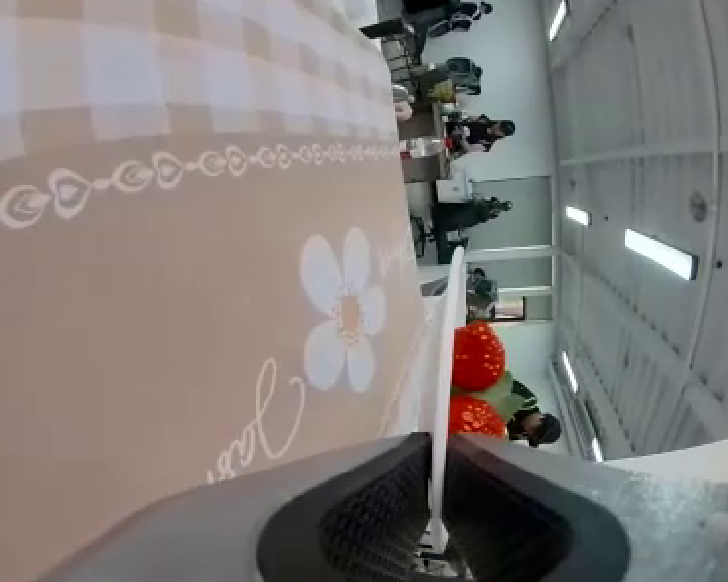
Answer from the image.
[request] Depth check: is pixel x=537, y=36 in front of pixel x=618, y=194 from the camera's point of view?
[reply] No
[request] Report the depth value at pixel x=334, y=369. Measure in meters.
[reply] Around 0.28 m
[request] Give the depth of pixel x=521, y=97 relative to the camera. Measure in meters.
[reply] Around 4.00 m
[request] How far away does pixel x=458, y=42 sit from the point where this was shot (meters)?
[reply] Around 3.83 m
